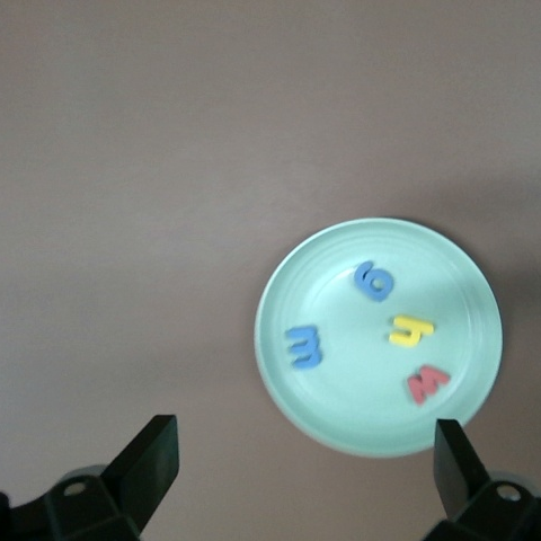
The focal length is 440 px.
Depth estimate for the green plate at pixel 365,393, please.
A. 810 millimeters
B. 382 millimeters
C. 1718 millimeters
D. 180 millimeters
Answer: B
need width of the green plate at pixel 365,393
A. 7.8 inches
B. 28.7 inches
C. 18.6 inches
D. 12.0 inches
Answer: A
